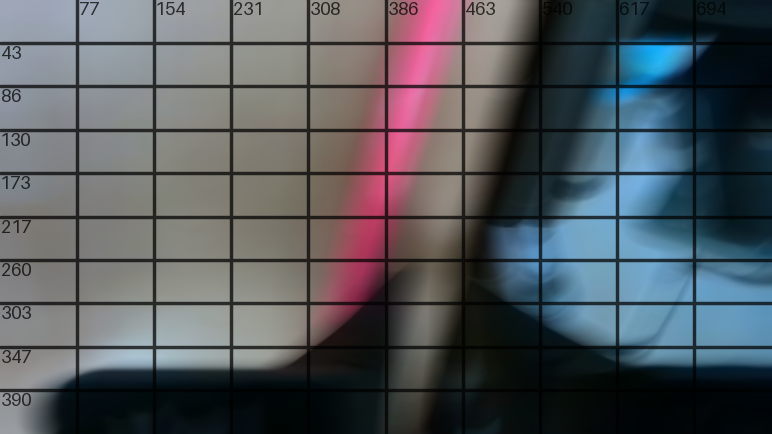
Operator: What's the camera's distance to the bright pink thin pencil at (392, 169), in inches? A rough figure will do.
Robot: About 4 inches from the camera.
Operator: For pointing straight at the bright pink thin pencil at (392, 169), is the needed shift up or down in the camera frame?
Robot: Needs to go up.
